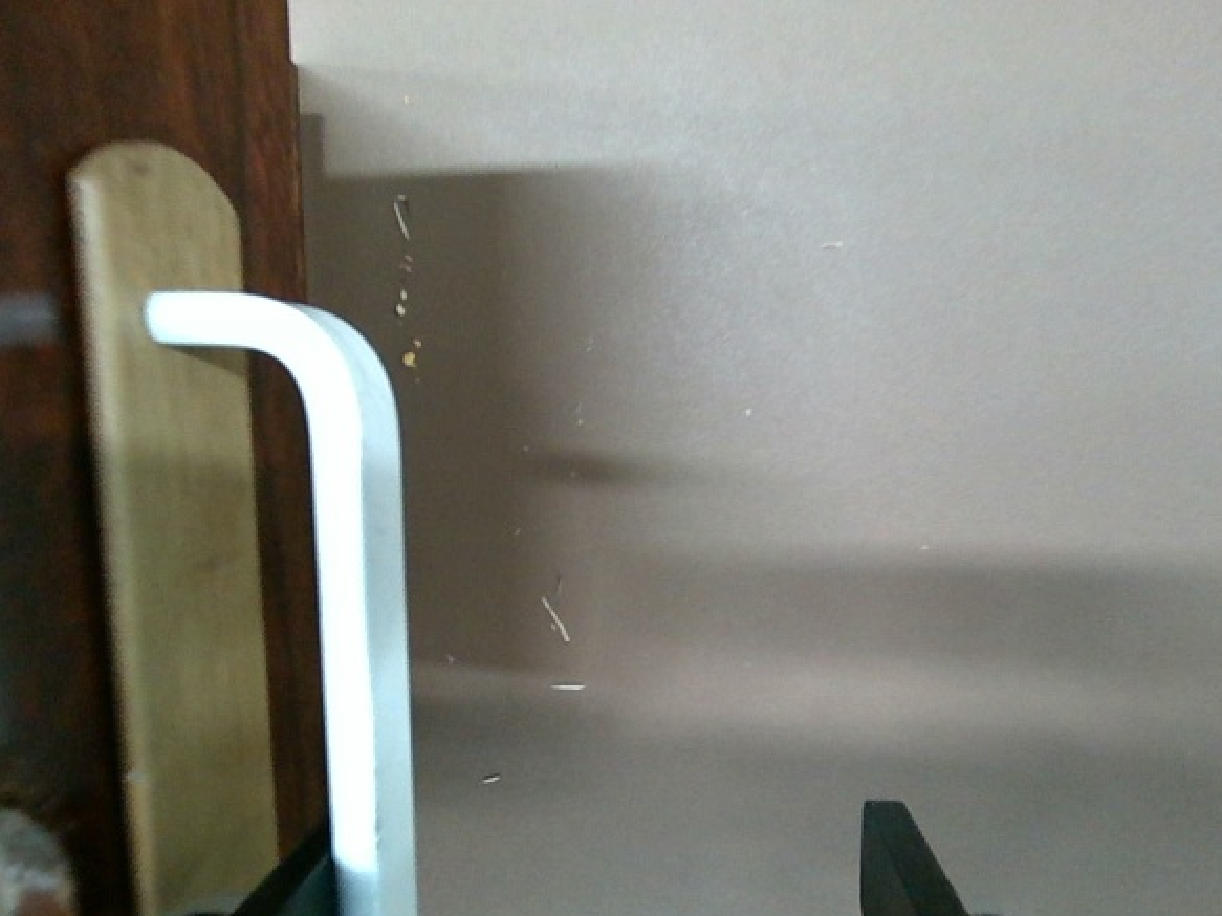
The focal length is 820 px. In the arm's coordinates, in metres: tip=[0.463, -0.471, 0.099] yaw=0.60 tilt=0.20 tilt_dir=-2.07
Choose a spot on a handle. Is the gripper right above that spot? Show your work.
Handle: pixel (361, 631)
Where the gripper would land: (704, 643)
Gap right in the picture ≈ -0.027 m
Gap up in the picture ≈ 0.054 m
Picture right, in the arm's axes = (cos(yaw), sin(yaw)) = (cos(0.60), sin(0.60)) = (0.825, 0.565)
Picture up, in the arm's axes = (-sin(yaw), cos(yaw)) = (-0.565, 0.825)
Move = gap right · picture right + gap up · picture up = -0.027 · (0.825, 0.565) + 0.054 · (-0.565, 0.825) = (-0.053, 0.029) m
Goal = tip + move = (0.463, -0.471) + (-0.053, 0.029) = (0.410, -0.442) m
Length of the move = √((-0.053)² + 0.029²) = 0.060 m
Lined up (within 0.02 m)? 0.060 ≥ 0.02, so no
